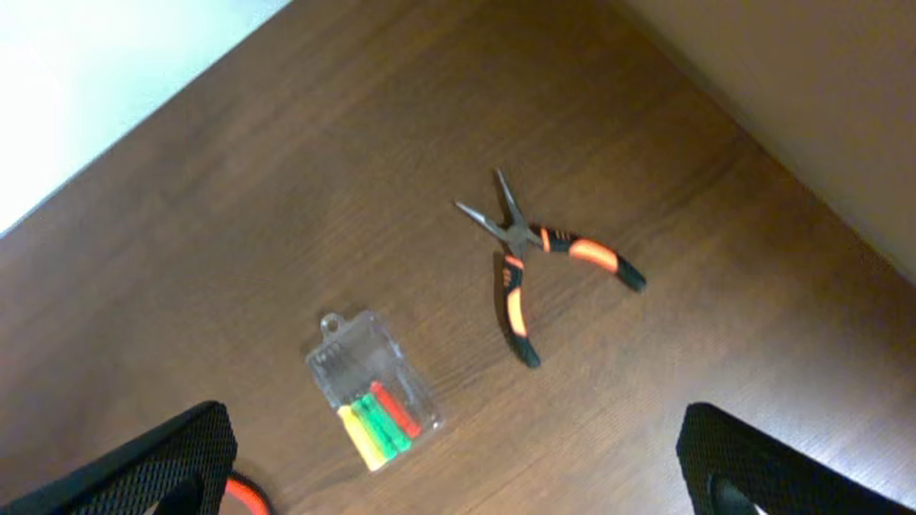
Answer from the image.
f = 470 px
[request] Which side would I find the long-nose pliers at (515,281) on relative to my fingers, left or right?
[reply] right
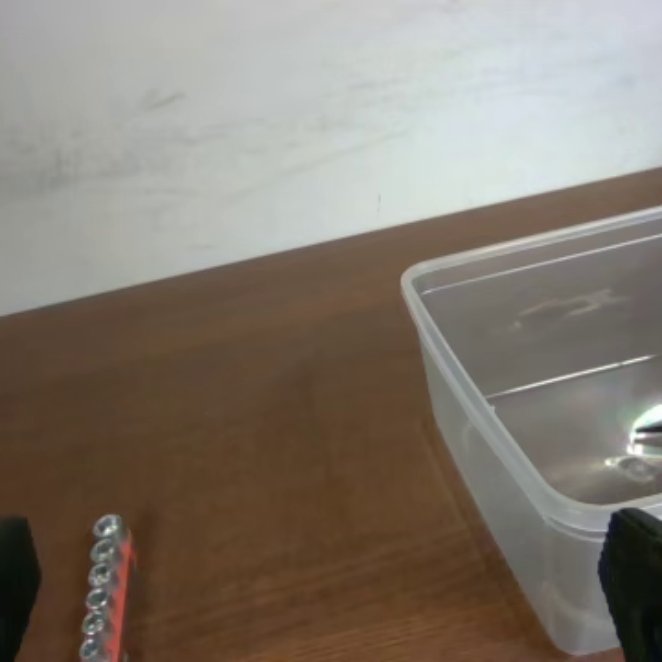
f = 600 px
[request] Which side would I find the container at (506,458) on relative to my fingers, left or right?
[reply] right
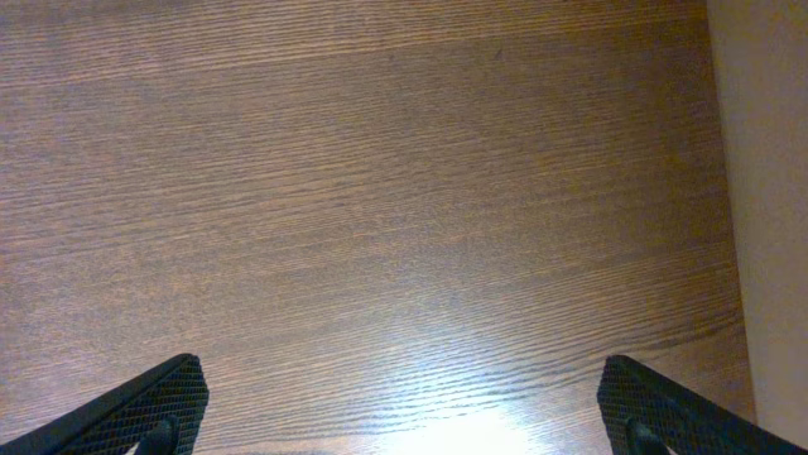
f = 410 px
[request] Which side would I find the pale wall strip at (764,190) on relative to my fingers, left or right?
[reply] right
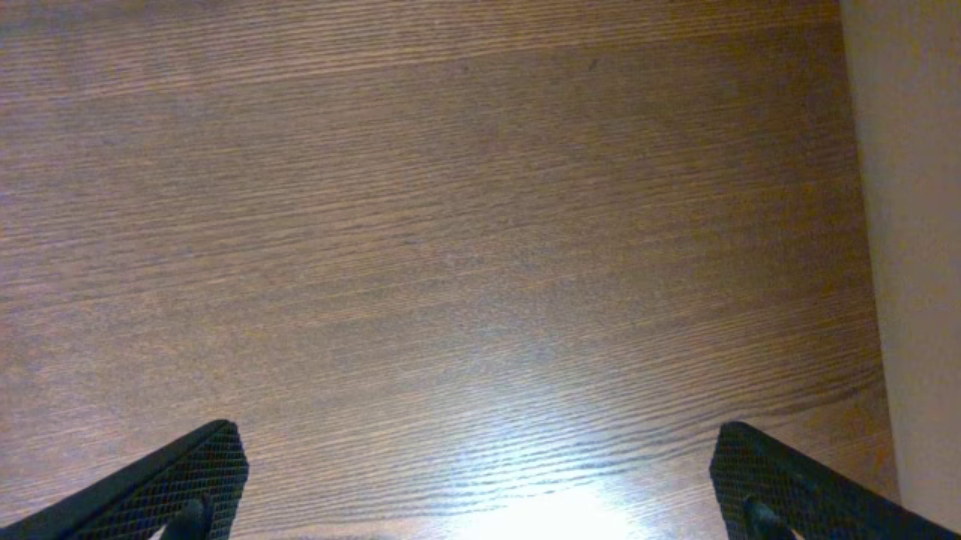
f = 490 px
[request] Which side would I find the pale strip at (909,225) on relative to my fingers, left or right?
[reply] right
